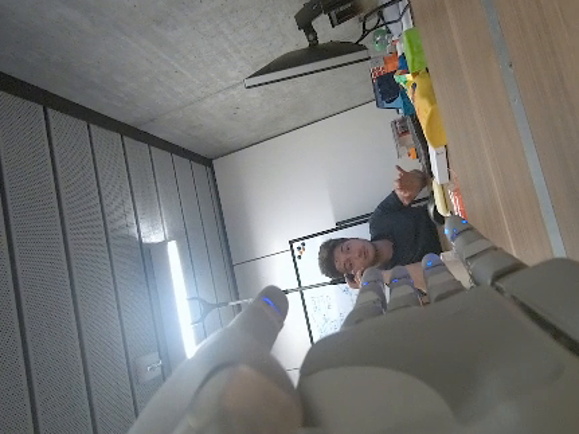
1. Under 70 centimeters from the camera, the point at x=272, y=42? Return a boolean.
false
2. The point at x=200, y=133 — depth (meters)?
The point at x=200, y=133 sits about 2.343 meters away.
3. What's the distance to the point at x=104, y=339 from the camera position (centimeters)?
Depth: 155.6 centimeters.
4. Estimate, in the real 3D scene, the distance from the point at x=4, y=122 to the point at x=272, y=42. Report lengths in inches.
Just about 47.0 inches.
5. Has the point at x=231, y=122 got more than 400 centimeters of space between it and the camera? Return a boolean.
false
